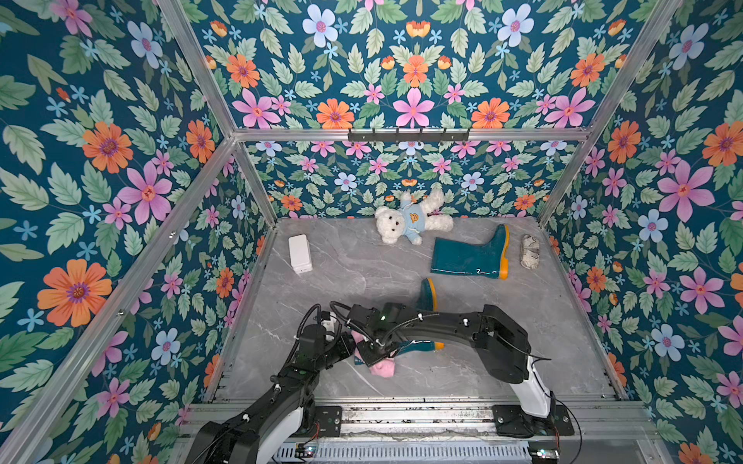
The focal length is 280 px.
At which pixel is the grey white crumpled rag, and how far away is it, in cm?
(529, 255), 106.5 cm
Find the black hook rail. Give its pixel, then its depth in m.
(437, 135), 0.943 m
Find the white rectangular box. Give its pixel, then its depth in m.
(299, 255), 1.054 m
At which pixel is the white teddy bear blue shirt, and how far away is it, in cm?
(412, 217), 111.5 cm
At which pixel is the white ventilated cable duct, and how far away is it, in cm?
(427, 452), 71.2 cm
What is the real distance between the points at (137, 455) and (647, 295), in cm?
130.7
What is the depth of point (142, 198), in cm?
64.1
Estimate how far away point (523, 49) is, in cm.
76.7
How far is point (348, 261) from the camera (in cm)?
109.3
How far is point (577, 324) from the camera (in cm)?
92.9
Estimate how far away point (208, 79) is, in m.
0.81
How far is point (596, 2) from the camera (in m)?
0.70
